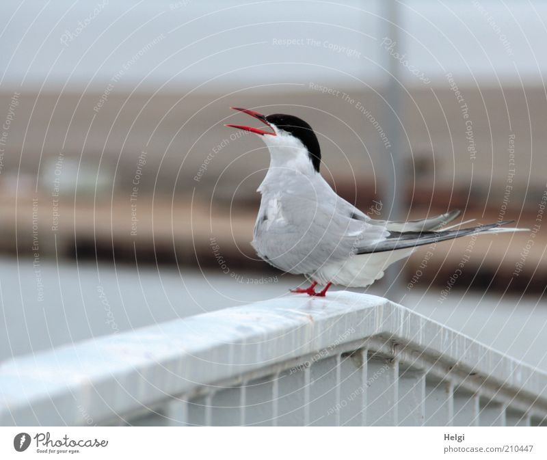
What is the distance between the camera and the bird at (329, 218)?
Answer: 116.1cm
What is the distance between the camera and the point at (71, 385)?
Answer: 77.6cm
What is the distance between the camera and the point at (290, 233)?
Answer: 115.9cm
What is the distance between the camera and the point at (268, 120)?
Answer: 120.6cm
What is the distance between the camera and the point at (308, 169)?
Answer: 119.4cm
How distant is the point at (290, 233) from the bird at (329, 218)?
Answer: 4.0cm
